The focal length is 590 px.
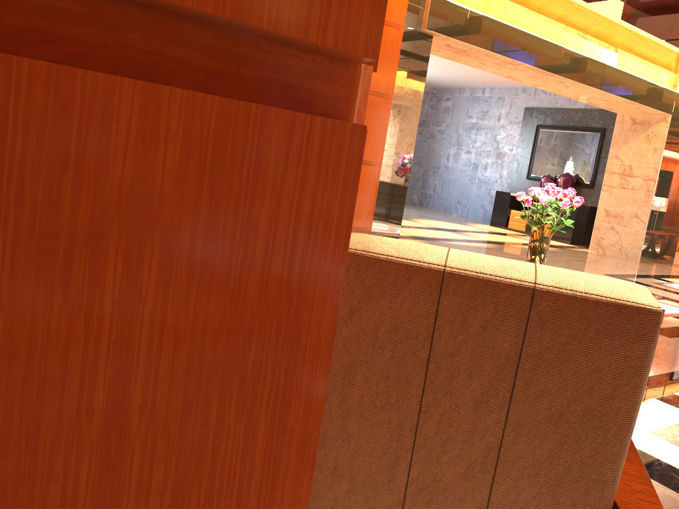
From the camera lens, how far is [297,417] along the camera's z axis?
475mm

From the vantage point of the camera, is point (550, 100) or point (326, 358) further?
point (550, 100)

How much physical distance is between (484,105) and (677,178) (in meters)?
5.58

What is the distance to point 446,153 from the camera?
1655 cm

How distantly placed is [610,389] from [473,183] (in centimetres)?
1515

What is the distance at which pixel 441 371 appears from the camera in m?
1.01

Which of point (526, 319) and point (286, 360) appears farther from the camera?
point (526, 319)

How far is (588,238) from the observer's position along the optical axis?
12767 millimetres

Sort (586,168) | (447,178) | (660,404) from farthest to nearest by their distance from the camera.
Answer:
(447,178) > (586,168) > (660,404)

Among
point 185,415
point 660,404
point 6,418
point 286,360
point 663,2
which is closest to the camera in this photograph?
point 6,418

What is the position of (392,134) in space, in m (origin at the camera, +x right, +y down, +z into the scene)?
(0.65, -1.17, 7.13)

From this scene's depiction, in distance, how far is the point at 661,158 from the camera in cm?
1071

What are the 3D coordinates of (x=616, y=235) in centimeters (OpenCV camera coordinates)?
(534, 9, 1133)

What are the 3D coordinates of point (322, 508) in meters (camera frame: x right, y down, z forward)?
(-0.03, 0.54, 1.14)

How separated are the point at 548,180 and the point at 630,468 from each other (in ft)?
42.3

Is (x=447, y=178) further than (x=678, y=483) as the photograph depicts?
Yes

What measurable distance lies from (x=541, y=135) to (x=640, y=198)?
3.54 meters

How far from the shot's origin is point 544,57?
8312mm

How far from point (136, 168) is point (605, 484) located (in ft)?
3.16

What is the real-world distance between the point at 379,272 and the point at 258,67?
619mm

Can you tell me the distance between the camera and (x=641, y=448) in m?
2.67

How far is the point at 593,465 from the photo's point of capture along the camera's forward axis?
98 cm

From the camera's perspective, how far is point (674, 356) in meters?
4.41
